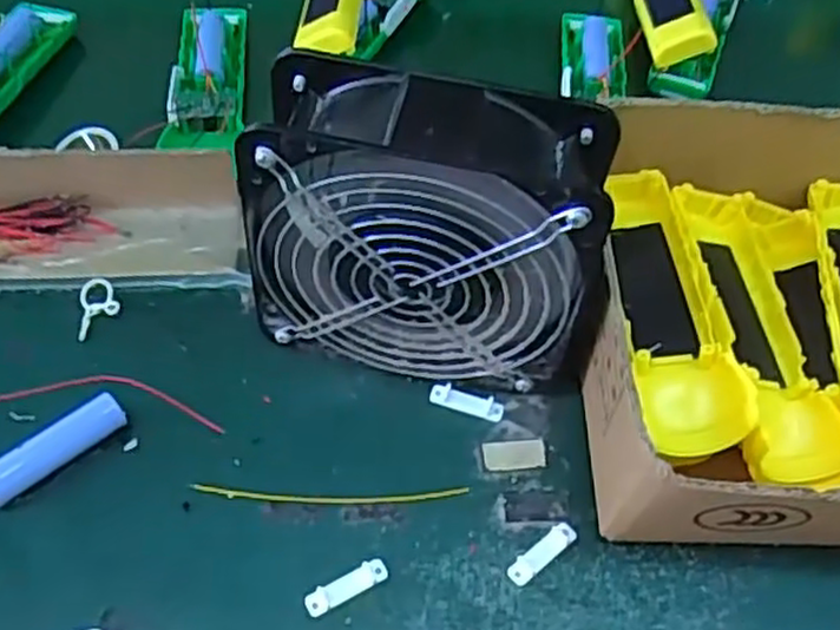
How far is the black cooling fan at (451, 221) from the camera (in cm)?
39.9
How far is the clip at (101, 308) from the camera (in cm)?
44.8
